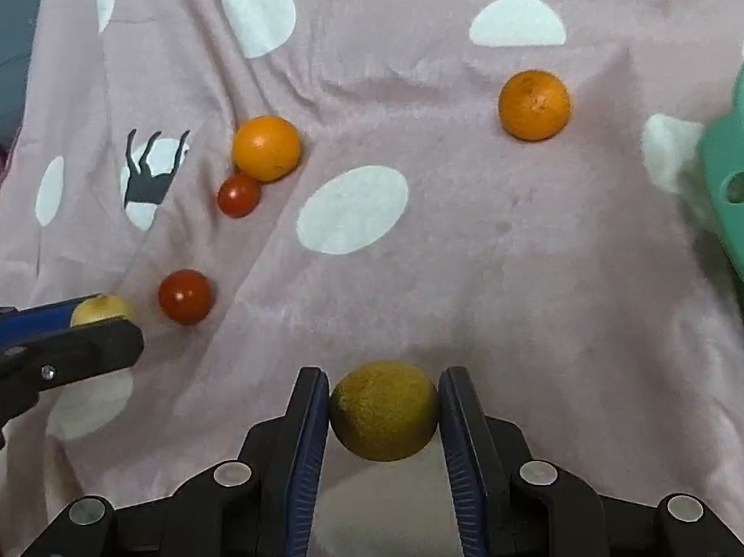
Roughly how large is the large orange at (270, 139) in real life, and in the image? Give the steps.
True size: about 4.3 cm
Endpoints: (252, 178), (281, 118)
Apparent size = sqrt((281 - 252)^2 + (178 - 118)^2) = 67 px
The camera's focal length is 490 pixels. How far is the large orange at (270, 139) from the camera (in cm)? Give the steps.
Distance from the camera = focal length * true size / apparent size = 490 * 4.3 / 67 = 31.4 cm
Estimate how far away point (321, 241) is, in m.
0.269
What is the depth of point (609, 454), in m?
0.136
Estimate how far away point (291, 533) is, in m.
0.068
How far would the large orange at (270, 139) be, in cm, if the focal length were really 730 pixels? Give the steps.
Distance from the camera = focal length * true size / apparent size = 730 * 4.3 / 67 = 46.9 cm
